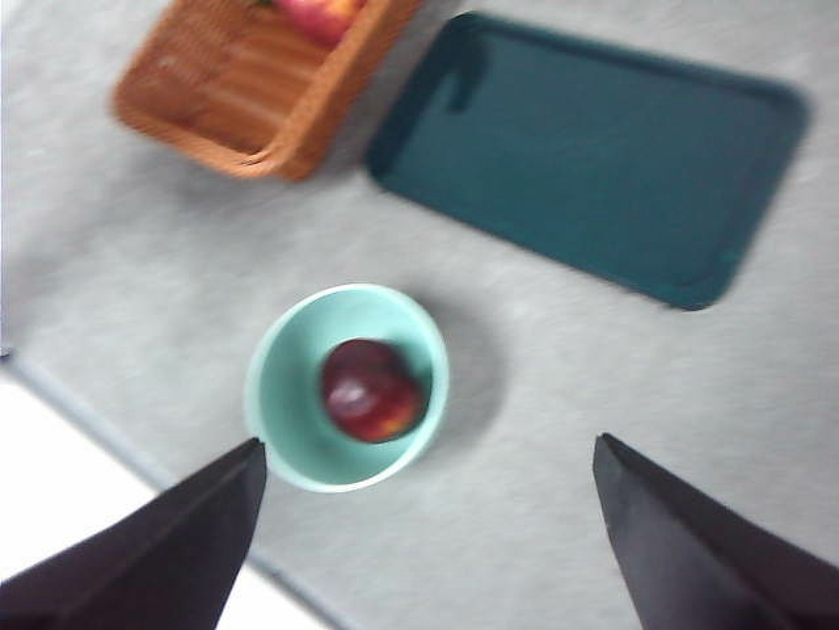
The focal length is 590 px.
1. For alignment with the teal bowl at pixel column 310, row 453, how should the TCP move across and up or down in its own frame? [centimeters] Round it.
Left by 7 centimeters, down by 13 centimeters.
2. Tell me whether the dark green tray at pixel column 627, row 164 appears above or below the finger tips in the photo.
Above.
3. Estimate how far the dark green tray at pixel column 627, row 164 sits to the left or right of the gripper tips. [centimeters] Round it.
Right by 13 centimeters.
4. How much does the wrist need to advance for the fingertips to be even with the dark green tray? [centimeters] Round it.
~29 centimeters.
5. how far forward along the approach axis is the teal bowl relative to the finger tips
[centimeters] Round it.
~18 centimeters.
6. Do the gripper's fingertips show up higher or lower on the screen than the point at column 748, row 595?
Higher.
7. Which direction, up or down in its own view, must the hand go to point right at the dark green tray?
Up.
